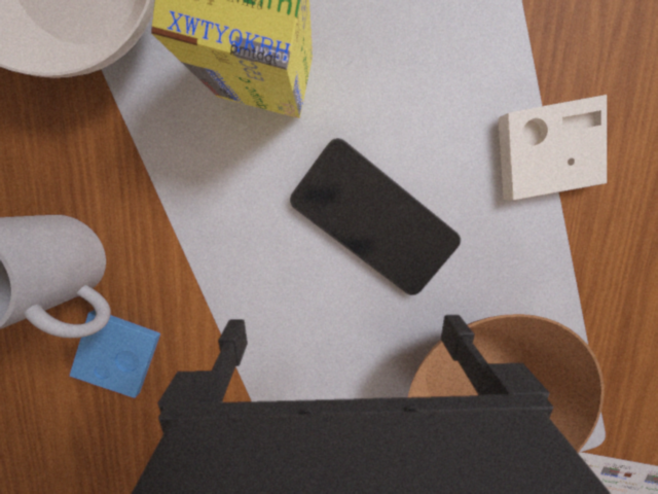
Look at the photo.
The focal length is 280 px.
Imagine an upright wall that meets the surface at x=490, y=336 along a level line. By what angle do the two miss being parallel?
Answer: Approx. 90 degrees
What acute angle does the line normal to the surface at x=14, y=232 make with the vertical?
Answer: Approx. 89 degrees
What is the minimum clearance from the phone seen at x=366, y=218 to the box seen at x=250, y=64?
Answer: Approx. 3.3 cm
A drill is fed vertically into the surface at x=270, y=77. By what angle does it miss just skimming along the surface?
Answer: Approx. 0 degrees
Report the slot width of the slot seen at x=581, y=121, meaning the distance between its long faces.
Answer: Approx. 1.3 cm
